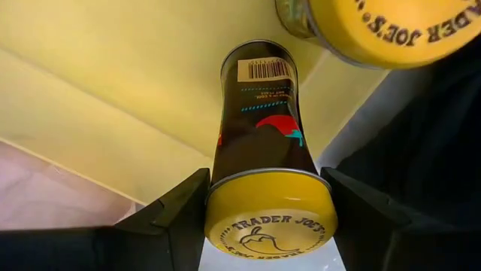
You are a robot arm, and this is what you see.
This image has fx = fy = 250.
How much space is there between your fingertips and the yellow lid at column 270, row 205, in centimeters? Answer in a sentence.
The distance from the fingertips to the yellow lid at column 270, row 205 is 3.8cm.
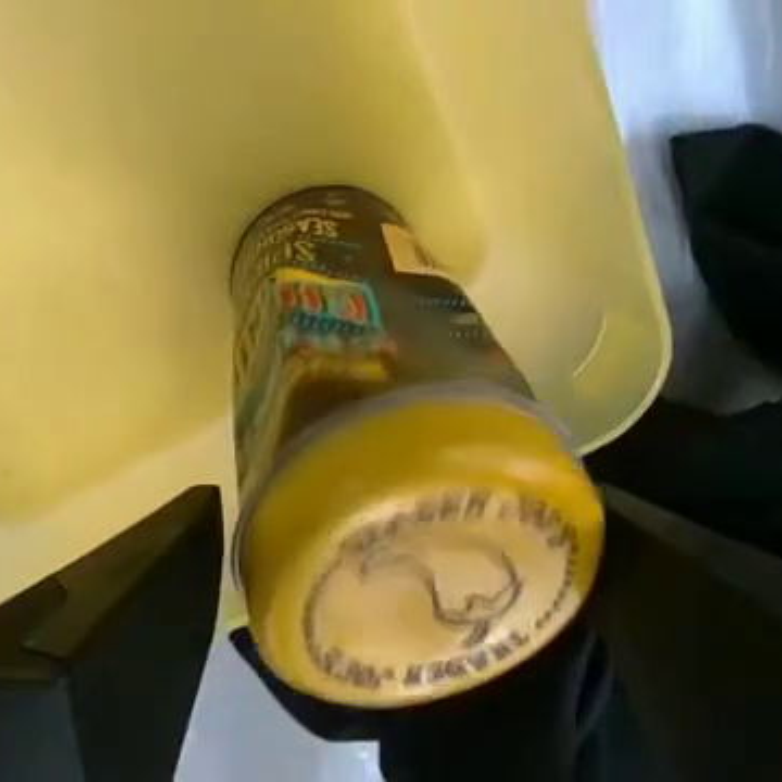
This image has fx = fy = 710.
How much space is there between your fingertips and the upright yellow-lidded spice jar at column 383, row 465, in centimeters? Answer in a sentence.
The distance from the fingertips to the upright yellow-lidded spice jar at column 383, row 465 is 3.4cm.
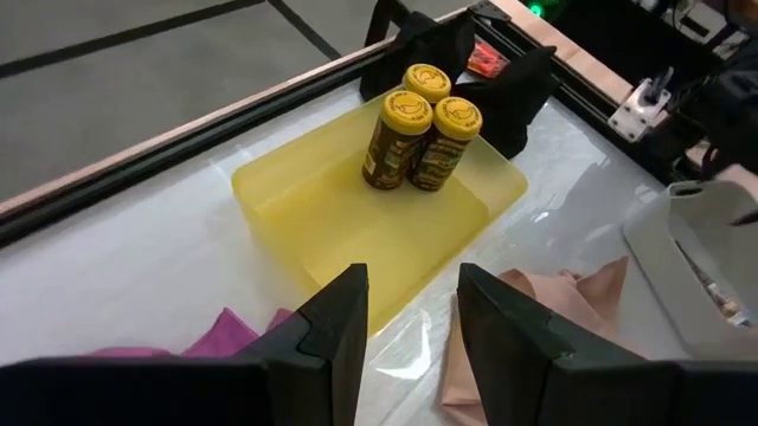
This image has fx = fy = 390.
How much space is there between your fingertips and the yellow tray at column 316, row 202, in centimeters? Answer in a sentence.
The distance from the fingertips to the yellow tray at column 316, row 202 is 32.0cm.
